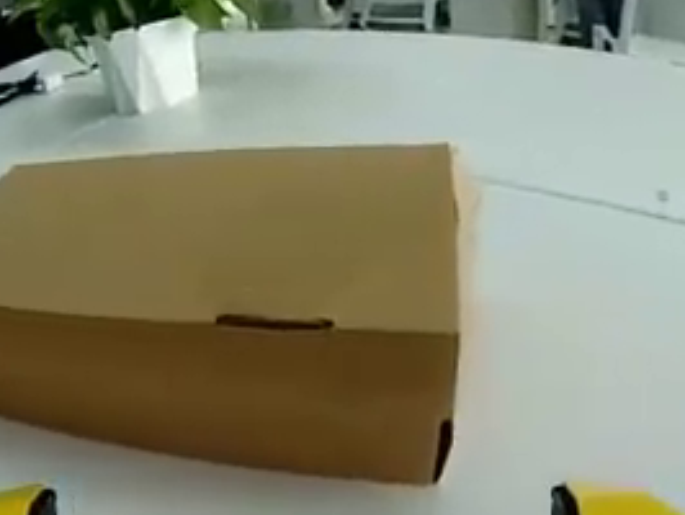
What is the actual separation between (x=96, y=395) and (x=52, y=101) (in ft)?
2.887

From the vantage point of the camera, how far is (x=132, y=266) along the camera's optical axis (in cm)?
21.0

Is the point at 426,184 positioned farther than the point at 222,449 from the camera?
Yes

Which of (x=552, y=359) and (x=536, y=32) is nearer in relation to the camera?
(x=552, y=359)

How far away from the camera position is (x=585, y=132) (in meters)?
0.531

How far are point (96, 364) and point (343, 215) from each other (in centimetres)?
12.1

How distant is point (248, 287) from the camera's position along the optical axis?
19.2 centimetres

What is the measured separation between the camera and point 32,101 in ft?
3.039

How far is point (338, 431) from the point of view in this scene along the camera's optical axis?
20.2cm

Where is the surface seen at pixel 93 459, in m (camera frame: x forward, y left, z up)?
(0.236, 0.122, -0.101)

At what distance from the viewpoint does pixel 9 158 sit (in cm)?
65.3

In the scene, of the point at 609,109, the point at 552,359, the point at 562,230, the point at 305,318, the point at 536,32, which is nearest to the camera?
the point at 305,318

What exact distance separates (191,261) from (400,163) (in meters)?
0.117

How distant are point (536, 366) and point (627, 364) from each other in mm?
52

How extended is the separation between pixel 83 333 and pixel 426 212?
0.148 metres

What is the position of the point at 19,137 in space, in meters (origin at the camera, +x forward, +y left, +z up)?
(0.733, 0.506, 0.191)

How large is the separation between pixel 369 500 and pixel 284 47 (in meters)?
0.961

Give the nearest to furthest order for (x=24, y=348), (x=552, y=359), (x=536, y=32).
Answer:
(x=24, y=348) → (x=552, y=359) → (x=536, y=32)

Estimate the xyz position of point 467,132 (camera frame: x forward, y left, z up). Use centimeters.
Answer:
(54.8, -13.1, 13.0)

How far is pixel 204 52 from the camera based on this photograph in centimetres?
106.4

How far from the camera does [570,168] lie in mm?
462

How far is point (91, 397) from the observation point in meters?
0.221

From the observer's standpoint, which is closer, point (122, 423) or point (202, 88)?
point (122, 423)
